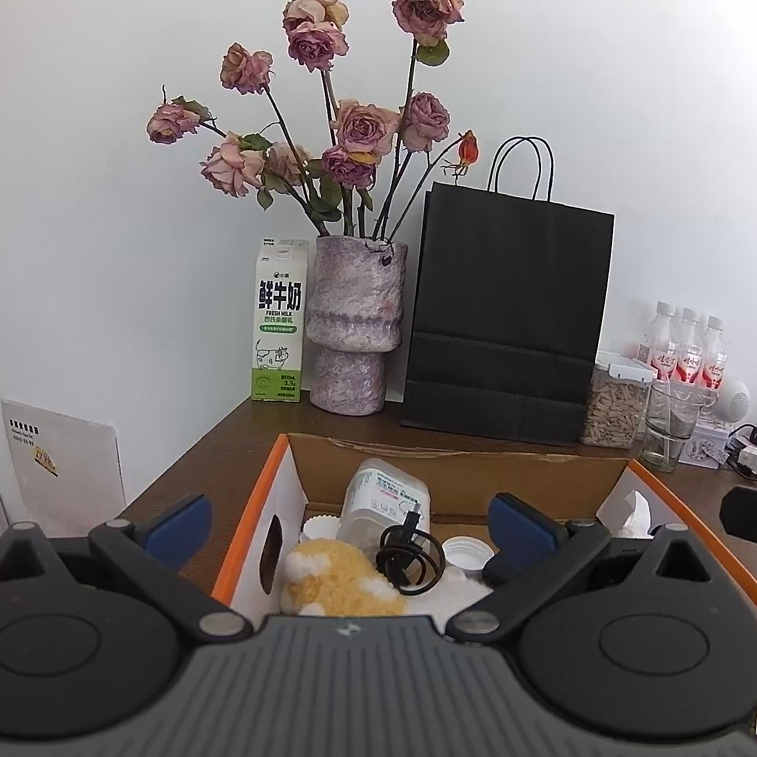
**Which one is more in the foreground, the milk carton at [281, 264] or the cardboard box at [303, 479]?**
the cardboard box

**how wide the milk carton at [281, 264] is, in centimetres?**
7.1 cm

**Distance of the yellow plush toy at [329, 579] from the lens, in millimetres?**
220 mm

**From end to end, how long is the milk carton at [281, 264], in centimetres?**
23.7 cm

